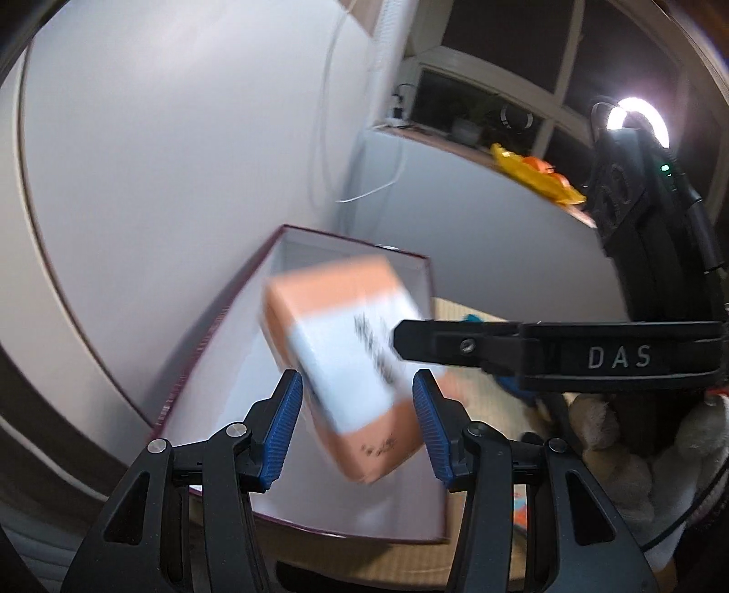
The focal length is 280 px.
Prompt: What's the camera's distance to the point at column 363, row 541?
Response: About 11.1 centimetres.

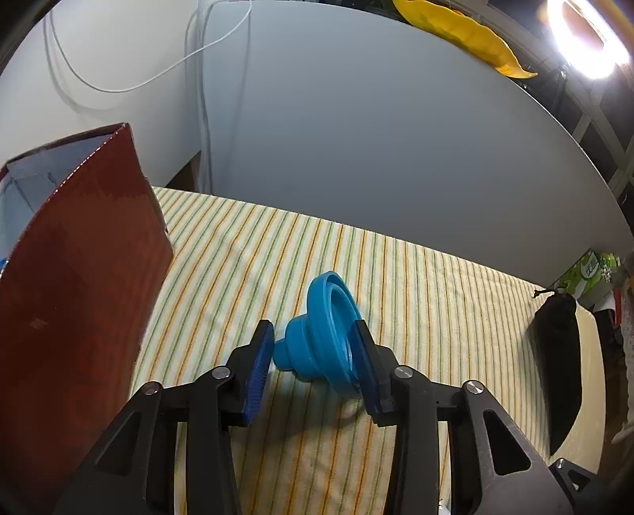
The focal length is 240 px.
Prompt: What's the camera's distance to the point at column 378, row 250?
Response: About 18.4 centimetres.

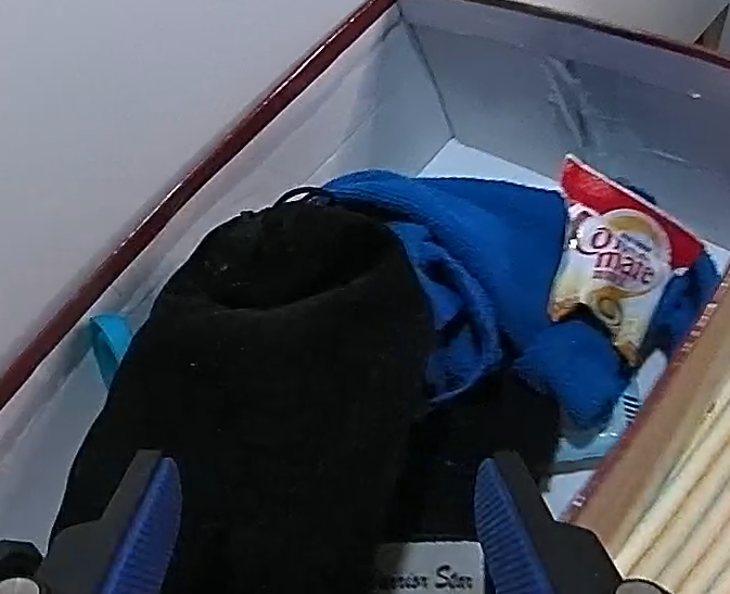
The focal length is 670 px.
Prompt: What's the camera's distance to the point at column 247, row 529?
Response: About 14.5 centimetres.

